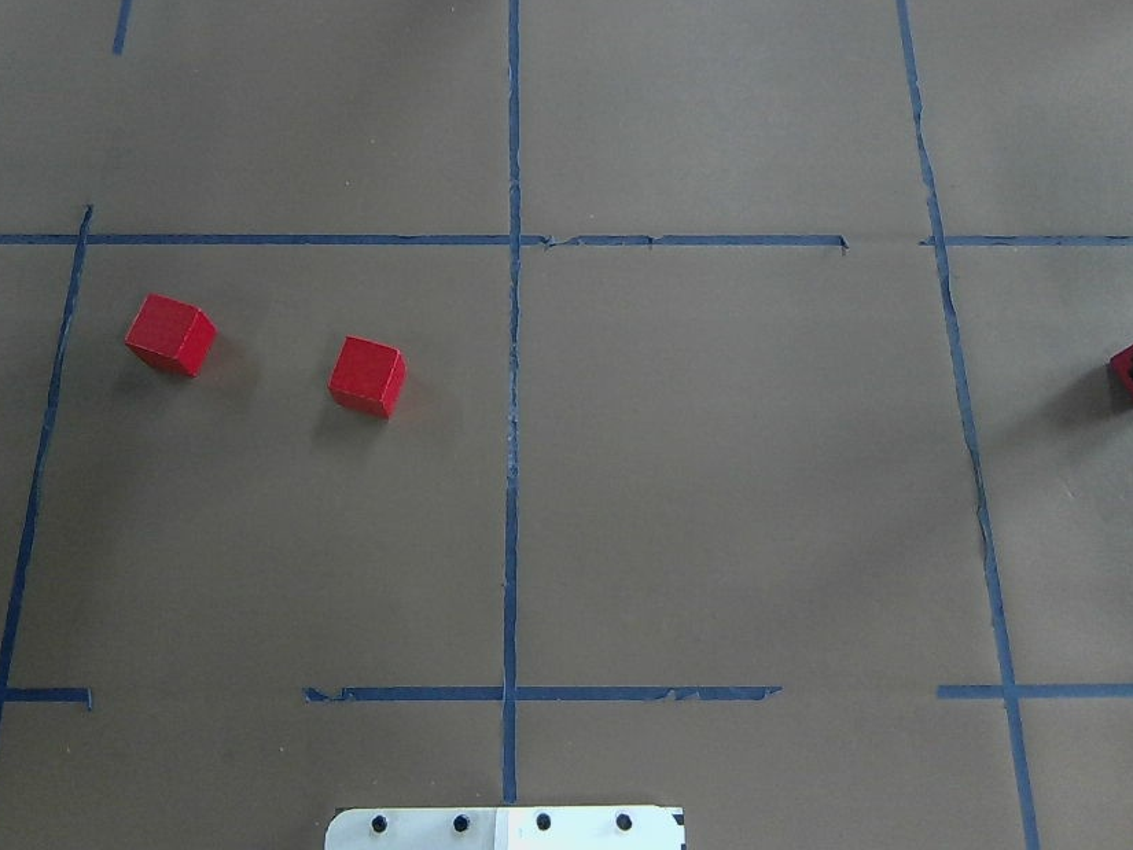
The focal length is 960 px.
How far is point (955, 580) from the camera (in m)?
0.79
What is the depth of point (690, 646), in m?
0.77
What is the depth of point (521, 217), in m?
0.90
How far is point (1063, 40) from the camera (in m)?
0.98
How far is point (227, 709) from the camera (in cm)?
75.0
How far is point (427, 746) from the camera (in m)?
0.74
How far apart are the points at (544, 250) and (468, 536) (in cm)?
27.3
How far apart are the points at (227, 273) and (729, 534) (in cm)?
50.7
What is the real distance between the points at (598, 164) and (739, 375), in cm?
24.8
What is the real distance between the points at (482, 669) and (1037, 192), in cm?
68.0
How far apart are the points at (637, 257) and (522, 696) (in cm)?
39.9
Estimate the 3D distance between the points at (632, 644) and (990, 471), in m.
0.34
